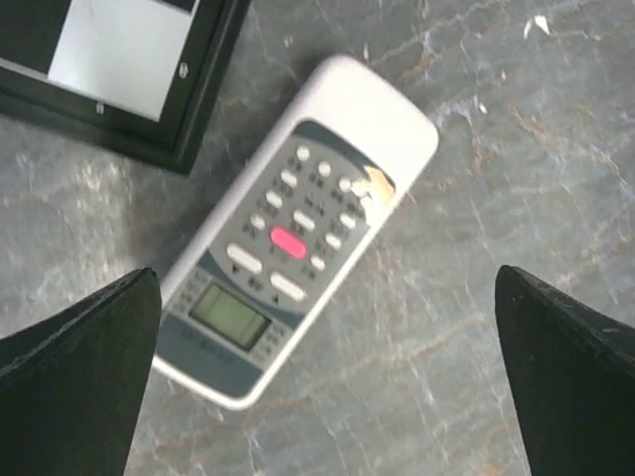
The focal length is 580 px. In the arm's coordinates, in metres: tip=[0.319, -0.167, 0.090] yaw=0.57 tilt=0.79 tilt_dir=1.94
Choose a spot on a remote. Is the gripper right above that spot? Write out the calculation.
Remote: pixel (293, 222)
Going straight down, the gripper lands at: (292, 241)
Gap right in the picture ~ 0.000 m
Gap up in the picture ~ 0.008 m
Picture right, in the arm's axes = (cos(yaw), sin(yaw)) = (cos(0.57), sin(0.57)) = (0.842, 0.540)
Picture up, in the arm's axes = (-sin(yaw), cos(yaw)) = (-0.540, 0.842)
Move = gap right * picture right + gap up * picture up = 0.000 * (0.842, 0.540) + 0.008 * (-0.540, 0.842) = (-0.004, 0.007) m
New position = tip + move = (0.319, -0.167) + (-0.004, 0.007) = (0.315, -0.160) m
Distance to move = sqrt((-0.004)**2 + 0.007**2) = 0.008 m
Lined up (within 0.02 m)? 0.008 < 0.02, so yes
